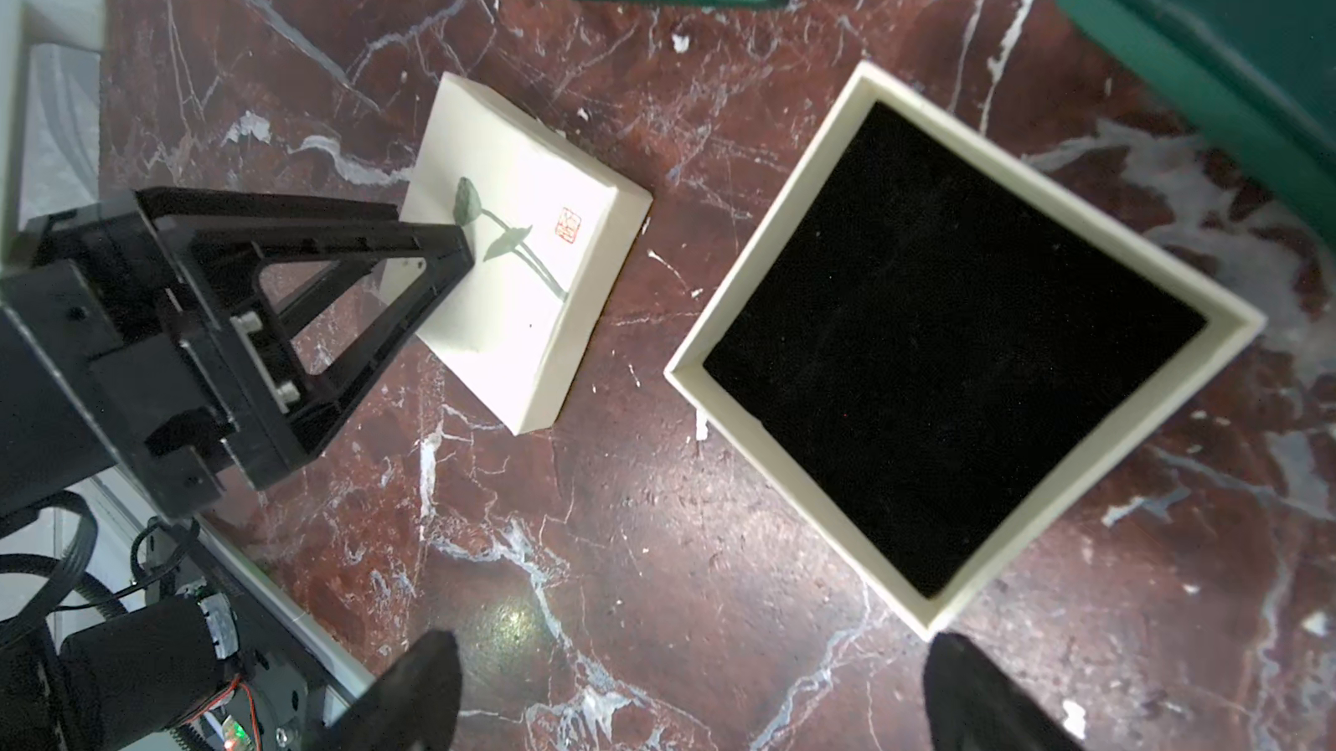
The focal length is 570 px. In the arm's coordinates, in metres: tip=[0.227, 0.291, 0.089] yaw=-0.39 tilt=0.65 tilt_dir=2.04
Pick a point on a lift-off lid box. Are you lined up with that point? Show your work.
Lift-off lid box: at (938, 349)
Spot straight below the gripper: (831, 505)
Offset right in the picture ≈ 0.029 m
Offset up in the picture ≈ 0.044 m
Picture right, in the arm's axes = (cos(yaw), sin(yaw)) = (cos(-0.39), sin(-0.39)) = (0.925, -0.380)
Picture up, in the arm's axes = (-sin(yaw), cos(yaw)) = (0.380, 0.925)
Move = offset right × picture right + offset up × picture up = 0.029 × (0.925, -0.380) + 0.044 × (0.380, 0.925) = (0.044, 0.030) m
Goal = tip + move = (0.227, 0.291) + (0.044, 0.030) = (0.271, 0.321) m
Distance to move = √(0.044² + 0.030²) = 0.053 m
Lined up (within 0.02 m)? 0.053 ≥ 0.02, so no
